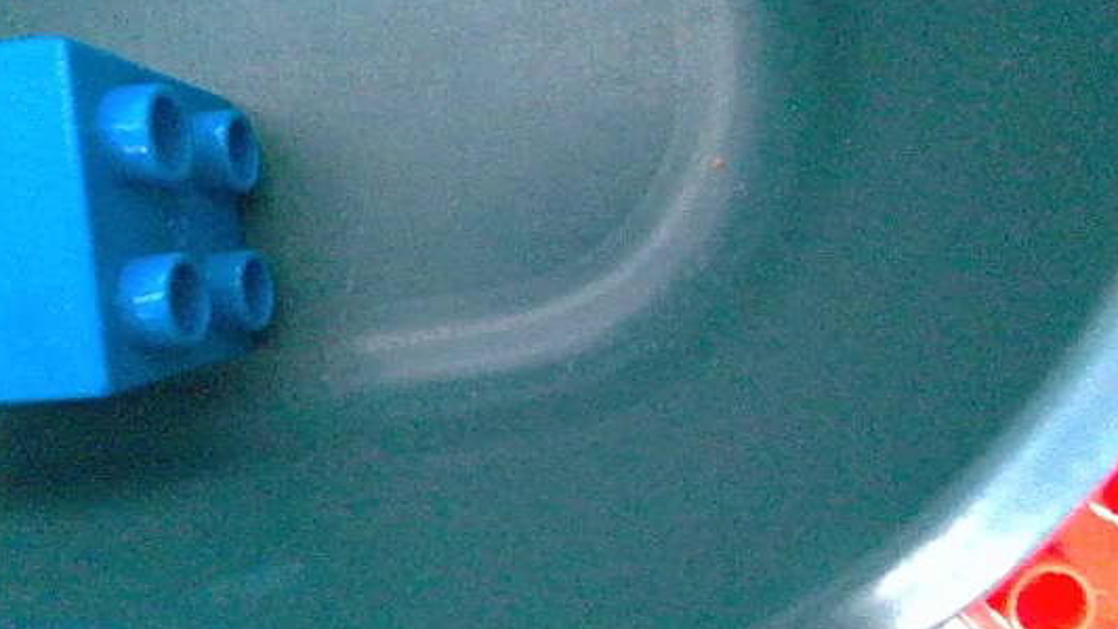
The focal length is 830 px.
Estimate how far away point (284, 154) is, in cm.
10.3
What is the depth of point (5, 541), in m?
0.075
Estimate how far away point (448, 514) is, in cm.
6.7
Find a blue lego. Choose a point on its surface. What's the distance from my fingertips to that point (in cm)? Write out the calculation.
Where the fingertips would meet: pixel (575, 622), depth ≈ 9.4 cm
Blue lego: pixel (85, 270), depth ≈ 7.2 cm
Forward = object depth − fingertip depth = 7.2 − 9.4 = -2.2 cm
Right of the fingertips ≈ -4.3 cm
Down from the fingertips ≈ -3.9 cm
Straight-line distance = √(forward² + right² + down²) = √((-2.2)² + (-4.3)² + (-3.9)²) = 6.2 cm
